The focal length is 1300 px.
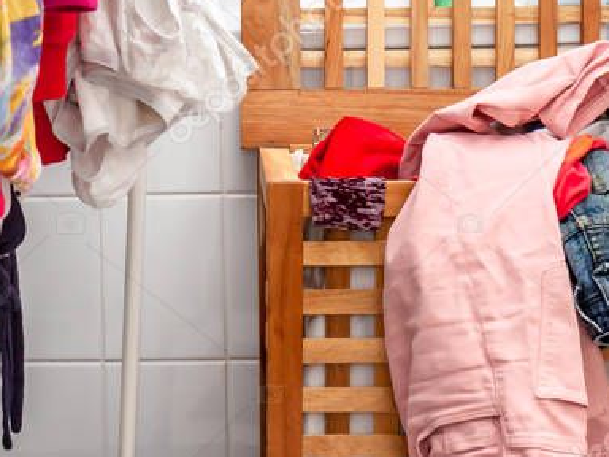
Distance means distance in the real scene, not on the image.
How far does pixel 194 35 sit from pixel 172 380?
3.19 feet

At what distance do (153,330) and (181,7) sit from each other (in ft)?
3.26

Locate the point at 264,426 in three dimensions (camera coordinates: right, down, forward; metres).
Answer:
(-0.06, 0.31, 2.05)

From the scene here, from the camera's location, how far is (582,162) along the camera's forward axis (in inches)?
64.6

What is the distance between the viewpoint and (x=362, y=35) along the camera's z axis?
84.5 inches

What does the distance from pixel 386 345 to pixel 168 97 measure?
44 centimetres

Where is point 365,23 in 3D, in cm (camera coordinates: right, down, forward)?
(10, -34, 213)

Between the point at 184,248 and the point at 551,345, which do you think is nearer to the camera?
the point at 551,345

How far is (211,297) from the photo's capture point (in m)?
2.27

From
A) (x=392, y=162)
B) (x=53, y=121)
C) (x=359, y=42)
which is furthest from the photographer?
(x=359, y=42)

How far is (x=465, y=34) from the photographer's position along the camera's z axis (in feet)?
7.01

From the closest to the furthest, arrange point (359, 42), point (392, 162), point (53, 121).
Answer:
point (53, 121) < point (392, 162) < point (359, 42)

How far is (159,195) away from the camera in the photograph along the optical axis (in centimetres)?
223

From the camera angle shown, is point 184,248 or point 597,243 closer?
point 597,243

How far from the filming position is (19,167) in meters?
1.14

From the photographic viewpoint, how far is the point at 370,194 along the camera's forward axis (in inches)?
63.8

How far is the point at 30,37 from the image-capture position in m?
1.03

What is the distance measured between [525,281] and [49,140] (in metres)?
0.58

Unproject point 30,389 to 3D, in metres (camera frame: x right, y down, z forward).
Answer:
(-0.48, 0.28, 2.26)

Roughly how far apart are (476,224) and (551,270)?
0.10 m

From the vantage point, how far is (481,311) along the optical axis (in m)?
1.54

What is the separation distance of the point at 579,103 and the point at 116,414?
3.37ft
